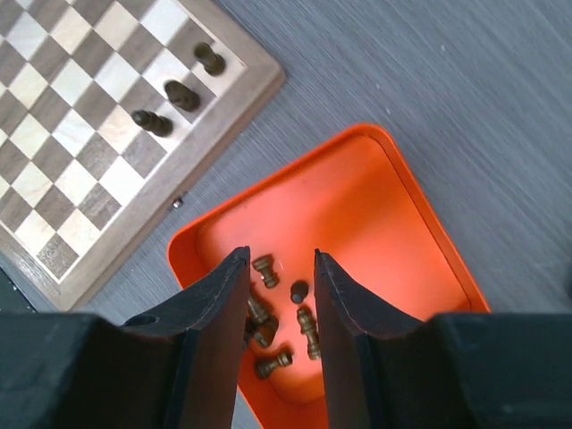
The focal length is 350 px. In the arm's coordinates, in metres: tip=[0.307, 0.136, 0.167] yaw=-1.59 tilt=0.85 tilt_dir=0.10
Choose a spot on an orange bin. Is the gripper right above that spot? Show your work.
Orange bin: at (350, 200)
Going straight down, the gripper lands at: (306, 230)
Error right in the image ≈ 0.037 m
Error up in the image ≈ 0.026 m
Image right, in the arm's axes = (cos(yaw), sin(yaw)) = (cos(-1.59), sin(-1.59)) = (-0.019, -1.000)
Image up, in the arm's axes = (-sin(yaw), cos(yaw)) = (1.000, -0.019)
Move = error right × image right + error up × image up = 0.037 × (-0.019, -1.000) + 0.026 × (1.000, -0.019) = (0.025, -0.037) m
Goal = tip + move = (0.307, 0.136) + (0.025, -0.037) = (0.332, 0.099) m
Length of the move = √(0.025² + (-0.037)²) = 0.045 m
Lined up (within 0.02 m)? 0.045 ≥ 0.02, so no
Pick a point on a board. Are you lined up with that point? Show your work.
Board: at (90, 180)
Going straight down, the gripper lands at: (306, 230)
Error right in the image ≈ -0.183 m
Error up in the image ≈ 0.040 m
Image right, in the arm's axes = (cos(yaw), sin(yaw)) = (cos(-1.59), sin(-1.59)) = (-0.019, -1.000)
Image up, in the arm's axes = (-sin(yaw), cos(yaw)) = (1.000, -0.019)
Move = error right × image right + error up × image up = -0.183 × (-0.019, -1.000) + 0.040 × (1.000, -0.019) = (0.043, 0.182) m
Goal = tip + move = (0.307, 0.136) + (0.043, 0.182) = (0.350, 0.318) m
Length of the move = √(0.043² + 0.182²) = 0.187 m
Lined up (within 0.02 m)? 0.187 ≥ 0.02, so no
